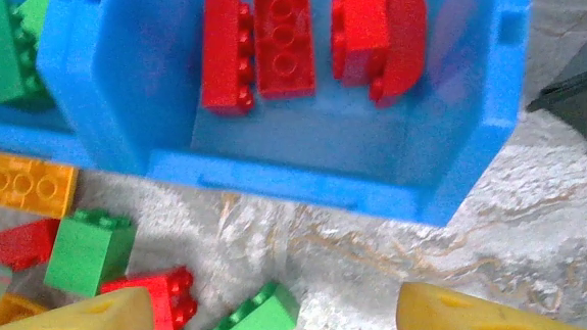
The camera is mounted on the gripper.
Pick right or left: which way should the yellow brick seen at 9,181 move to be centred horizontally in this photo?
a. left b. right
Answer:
b
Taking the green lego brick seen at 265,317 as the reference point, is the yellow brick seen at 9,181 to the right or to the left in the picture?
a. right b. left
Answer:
b
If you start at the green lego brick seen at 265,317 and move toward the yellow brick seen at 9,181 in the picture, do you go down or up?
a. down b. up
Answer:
b
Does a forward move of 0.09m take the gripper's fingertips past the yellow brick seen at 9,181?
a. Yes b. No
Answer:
b
